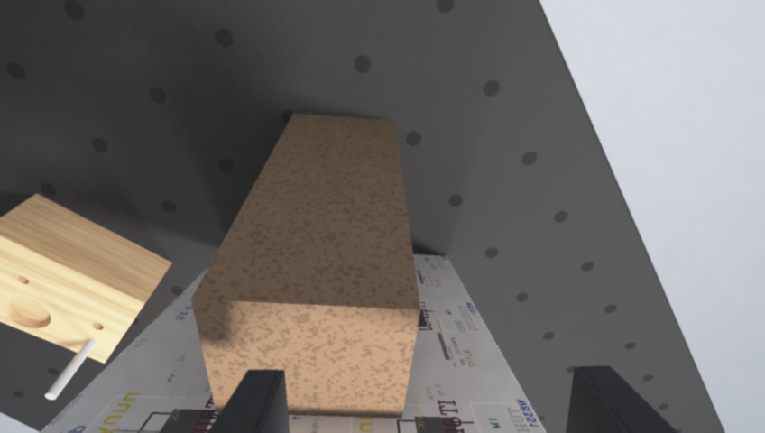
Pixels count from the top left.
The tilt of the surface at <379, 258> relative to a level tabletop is 90 degrees.
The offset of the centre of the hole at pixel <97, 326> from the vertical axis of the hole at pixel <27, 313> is 4 cm.
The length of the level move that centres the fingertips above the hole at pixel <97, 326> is 23 cm.
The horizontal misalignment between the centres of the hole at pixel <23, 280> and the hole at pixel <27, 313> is 3 cm.
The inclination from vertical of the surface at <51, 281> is 90 degrees.
